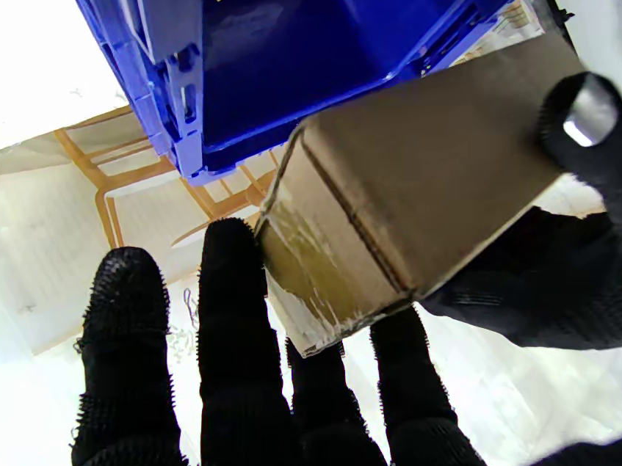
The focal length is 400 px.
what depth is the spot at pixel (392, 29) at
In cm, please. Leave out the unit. 28.9
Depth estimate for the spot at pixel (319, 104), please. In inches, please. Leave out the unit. 12.0
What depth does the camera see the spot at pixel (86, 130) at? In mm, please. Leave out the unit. 696
